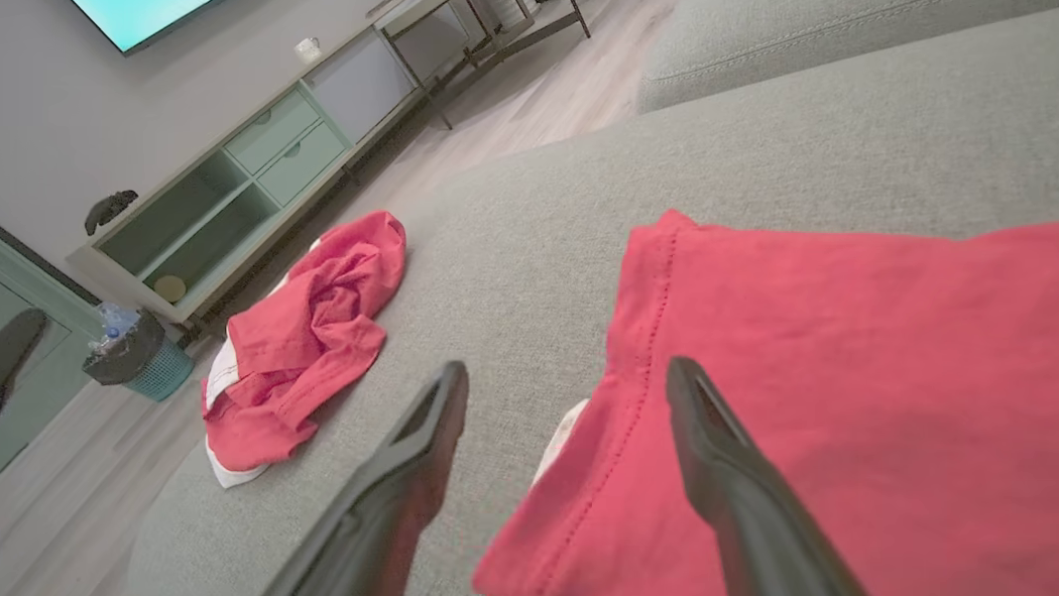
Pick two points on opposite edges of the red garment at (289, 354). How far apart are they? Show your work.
True span ≈ 21.6 cm
Opposite edges: (211, 448), (400, 223)
Apparent span = √((400 - 211)² + (448 - 223)²) = 294 px
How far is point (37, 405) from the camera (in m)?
2.030
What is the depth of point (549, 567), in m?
0.119
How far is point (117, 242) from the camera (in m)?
1.671
